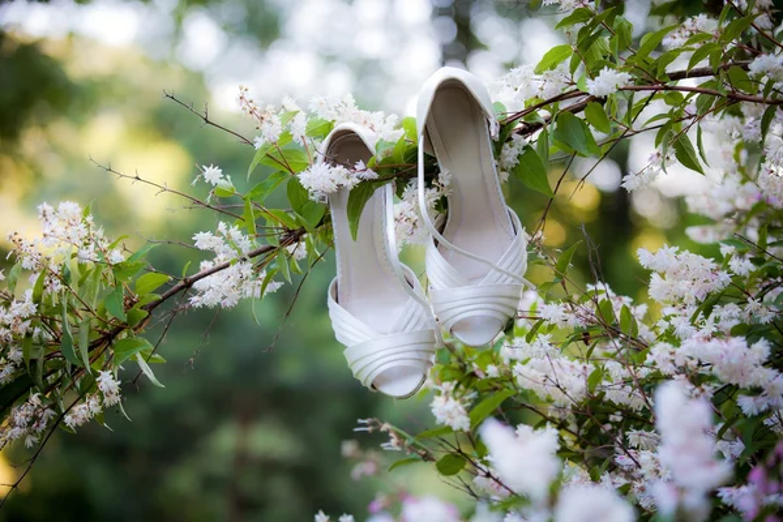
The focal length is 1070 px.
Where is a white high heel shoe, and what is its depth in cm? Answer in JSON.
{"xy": [474, 213], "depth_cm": 88.1}
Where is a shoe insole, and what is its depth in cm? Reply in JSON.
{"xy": [366, 251], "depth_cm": 91.9}
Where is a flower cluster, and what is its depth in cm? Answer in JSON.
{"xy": [231, 273], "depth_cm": 88.1}
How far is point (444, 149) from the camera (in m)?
0.876
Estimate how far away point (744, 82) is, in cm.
81.8
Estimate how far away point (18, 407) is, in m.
0.873
